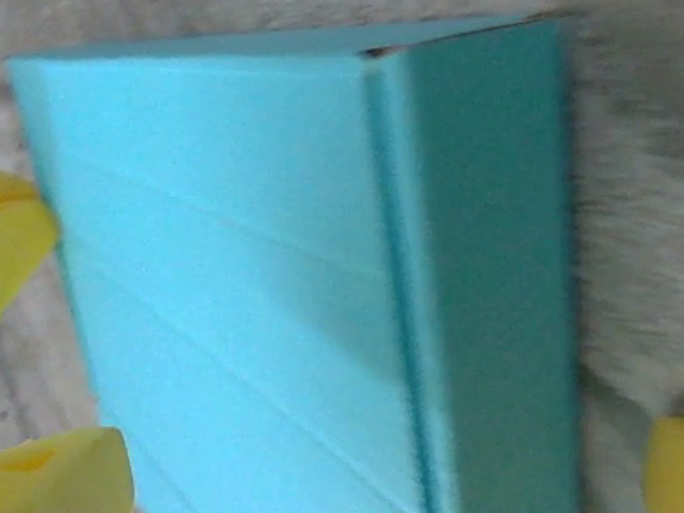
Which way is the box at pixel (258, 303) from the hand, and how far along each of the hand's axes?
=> 22 mm to the left, 6 mm up, 29 mm forward
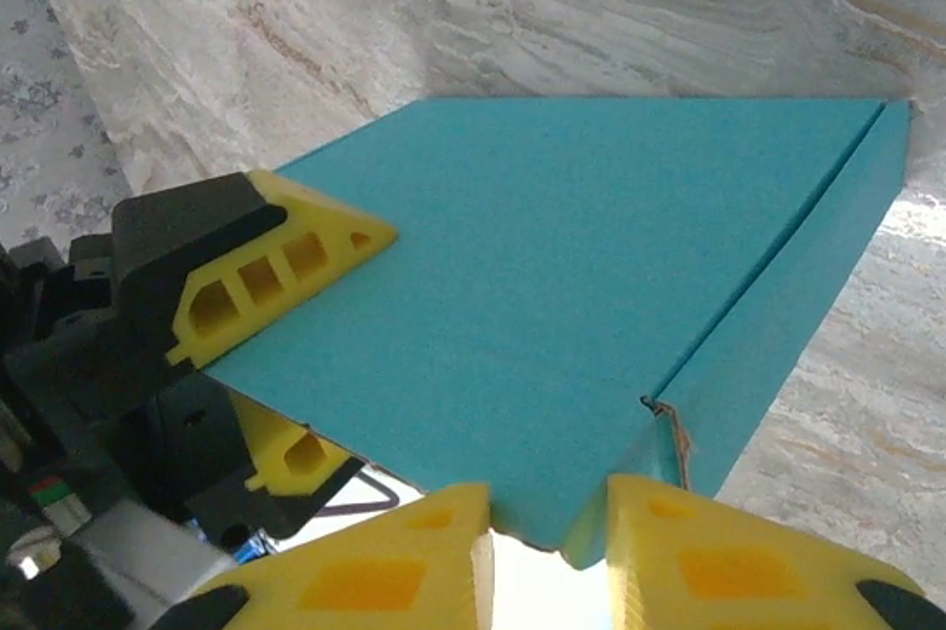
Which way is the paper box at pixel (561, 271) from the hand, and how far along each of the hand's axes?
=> 2 mm to the right, 8 mm up, 57 mm forward
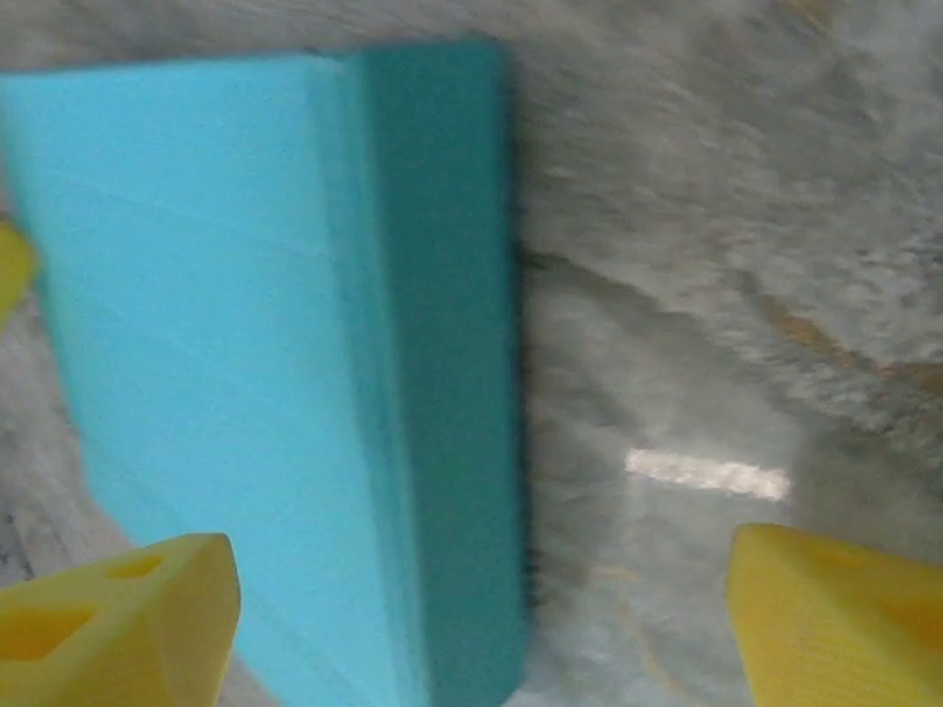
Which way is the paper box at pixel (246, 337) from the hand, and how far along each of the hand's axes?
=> 45 mm to the left, 9 mm up, 48 mm forward
